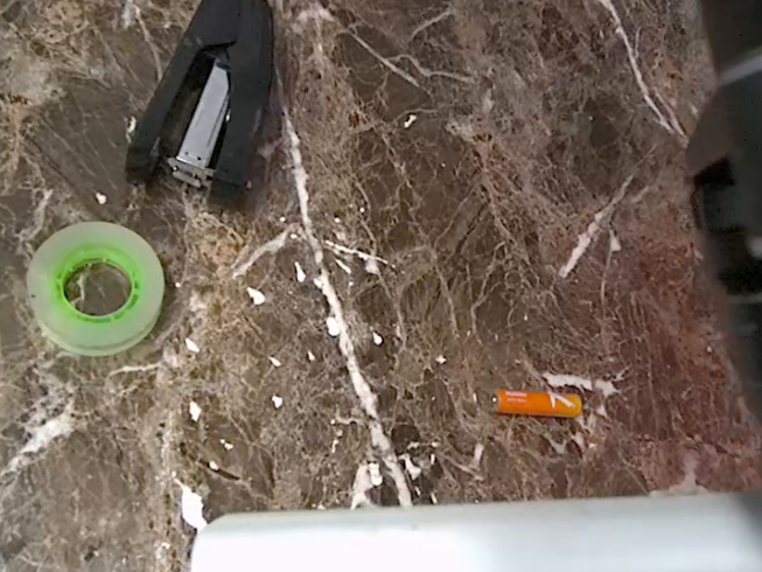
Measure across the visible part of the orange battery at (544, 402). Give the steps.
Actual size ≈ 4.2 cm
Endpoints: (496, 400), (581, 405)
Apparent size = √((581 − 496)² + (405 − 400)²) = 85 px
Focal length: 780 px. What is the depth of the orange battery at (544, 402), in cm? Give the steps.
Distance from the camera = focal length × actual size ÷ apparent size = 780 × 4.2 ÷ 85 = 38.5 cm
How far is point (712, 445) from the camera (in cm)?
39.5
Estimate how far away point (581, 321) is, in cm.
39.8
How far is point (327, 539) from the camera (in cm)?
12.7
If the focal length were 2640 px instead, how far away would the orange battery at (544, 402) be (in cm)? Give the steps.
Distance from the camera = focal length × actual size ÷ apparent size = 2640 × 4.2 ÷ 85 = 130.4 cm
